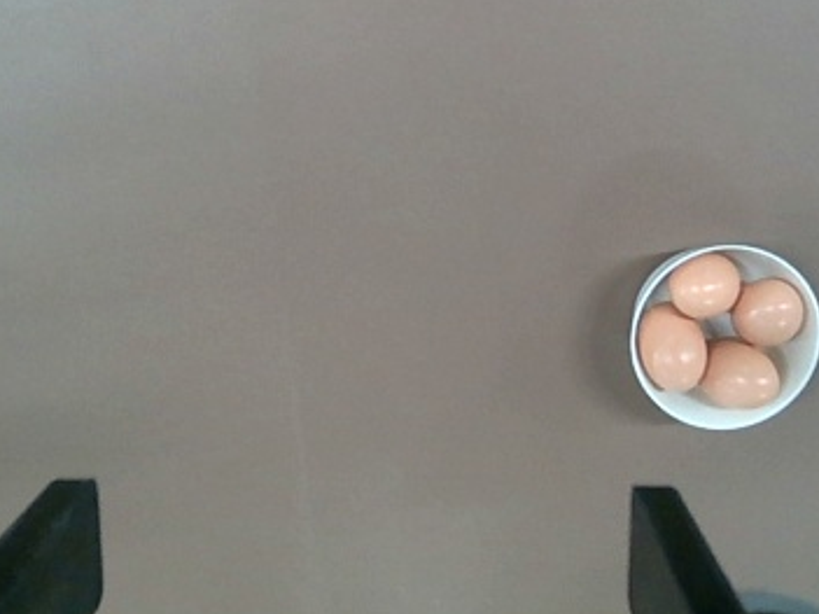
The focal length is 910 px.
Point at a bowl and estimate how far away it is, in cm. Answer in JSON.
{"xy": [796, 358], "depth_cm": 55.9}
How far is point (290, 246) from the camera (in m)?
0.59
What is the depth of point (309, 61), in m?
0.57
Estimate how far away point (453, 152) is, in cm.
58.1
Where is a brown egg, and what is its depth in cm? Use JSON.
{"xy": [673, 346], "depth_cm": 55.1}
